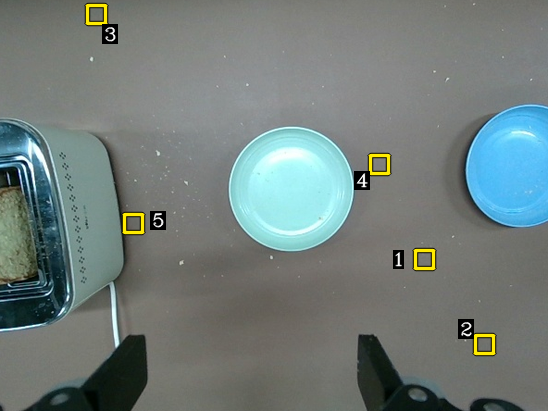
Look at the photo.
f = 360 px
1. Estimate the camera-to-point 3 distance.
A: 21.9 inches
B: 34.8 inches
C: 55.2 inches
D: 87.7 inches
A
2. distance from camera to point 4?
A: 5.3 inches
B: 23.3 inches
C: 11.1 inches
B
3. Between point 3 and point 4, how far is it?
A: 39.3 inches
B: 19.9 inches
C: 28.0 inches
B
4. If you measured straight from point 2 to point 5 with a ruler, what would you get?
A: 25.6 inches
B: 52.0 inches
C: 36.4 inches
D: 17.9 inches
A
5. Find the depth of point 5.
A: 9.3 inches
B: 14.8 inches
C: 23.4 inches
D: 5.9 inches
C
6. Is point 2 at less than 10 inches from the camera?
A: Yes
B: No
B
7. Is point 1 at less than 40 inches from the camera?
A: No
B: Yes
B
